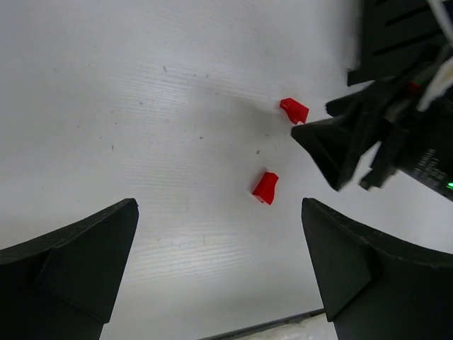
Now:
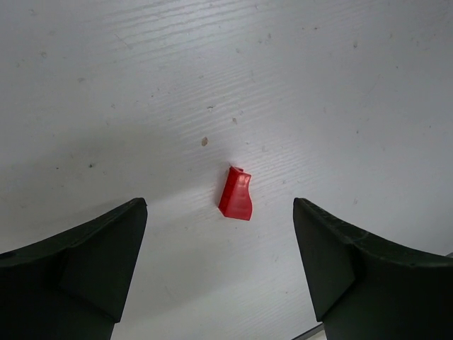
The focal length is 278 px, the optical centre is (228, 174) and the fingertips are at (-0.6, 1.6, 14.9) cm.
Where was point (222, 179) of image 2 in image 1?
[259, 177]
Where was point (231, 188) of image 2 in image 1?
[264, 182]
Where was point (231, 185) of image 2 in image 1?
[264, 181]
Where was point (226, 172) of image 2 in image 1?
[262, 174]
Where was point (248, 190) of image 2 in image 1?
[273, 187]
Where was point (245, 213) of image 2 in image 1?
[268, 200]
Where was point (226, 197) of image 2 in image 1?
[258, 188]
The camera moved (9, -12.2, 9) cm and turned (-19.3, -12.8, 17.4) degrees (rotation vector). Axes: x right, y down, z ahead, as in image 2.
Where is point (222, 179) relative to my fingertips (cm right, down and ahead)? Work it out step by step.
Same point in image 1: (259, 177)
Lens distortion: small
Corrected for the turn = (259, 177) rotated by (19.3, 12.8, -17.4) degrees = (312, 58)
Disparity in y = 58 - 179 = -121 px
Pixels from centre = 58 - 174 = -116 px
Depth = (focal length · move down - pixels from centre · move ahead) / disparity = (278 · (-12.2) - (-116) · 9) / (-121) = (-3391.6 - (-1044)) / (-121) = -2347.6 / (-121) = 19.4 cm
Right of the camera = (x - centre x) · depth / focal length = (222 - 228) · 19.4 / 278 = -0.4 cm
Down from the camera = (y - centre y) · depth / focal length = (179 - 174) · 19.4 / 278 = 0.3 cm
Offset = (right, down, depth) - fingertips = (-0.4, 0.3, 19.4) - (-0.6, 1.6, 14.9) = (0.2, -1.3, 4.5) cm
If I closed now, would that point be between the fingertips? no
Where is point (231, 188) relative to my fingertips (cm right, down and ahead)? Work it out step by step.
Same point in image 1: (264, 182)
Lens distortion: small
Corrected for the turn = (264, 182) rotated by (19.3, 12.8, -17.4) degrees = (319, 61)
Disparity in y = 61 - 188 = -127 px
Pixels from centre = 61 - 174 = -113 px
Depth = (focal length · move down - pixels from centre · move ahead) / disparity = (278 · (-12.2) - (-113) · 9) / (-127) = (-3391.6 - (-1017)) / (-127) = -2374.6 / (-127) = 18.7 cm
Right of the camera = (x - centre x) · depth / focal length = (231 - 228) · 18.7 / 278 = 0.2 cm
Down from the camera = (y - centre y) · depth / focal length = (188 - 174) · 18.7 / 278 = 0.9 cm
Offset = (right, down, depth) - fingertips = (0.2, 0.9, 18.7) - (-0.6, 1.6, 14.9) = (0.8, -0.7, 3.8) cm
If I closed now, would that point be between the fingertips? no
